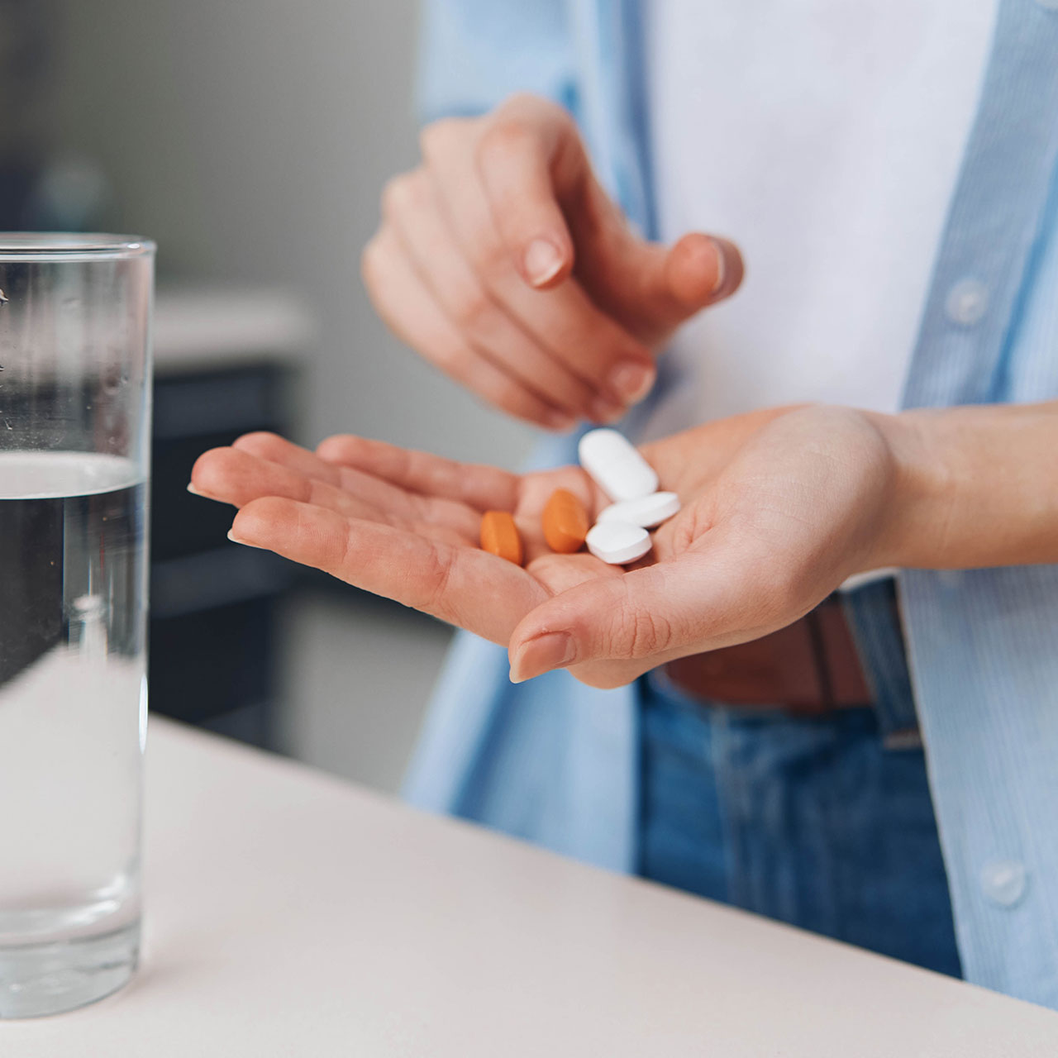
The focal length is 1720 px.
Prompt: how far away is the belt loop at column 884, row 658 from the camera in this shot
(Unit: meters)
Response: 0.431 meters, roughly.

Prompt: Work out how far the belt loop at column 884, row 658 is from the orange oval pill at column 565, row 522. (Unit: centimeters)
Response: 10.0 centimeters or so.

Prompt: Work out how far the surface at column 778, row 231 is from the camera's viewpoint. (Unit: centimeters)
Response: I'd say 46.3 centimeters.

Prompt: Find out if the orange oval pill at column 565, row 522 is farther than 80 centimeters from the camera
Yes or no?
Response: No

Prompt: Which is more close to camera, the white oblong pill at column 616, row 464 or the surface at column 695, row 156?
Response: The closer one is the white oblong pill at column 616, row 464.

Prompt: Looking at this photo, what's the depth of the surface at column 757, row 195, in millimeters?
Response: I'd say 463 millimeters.

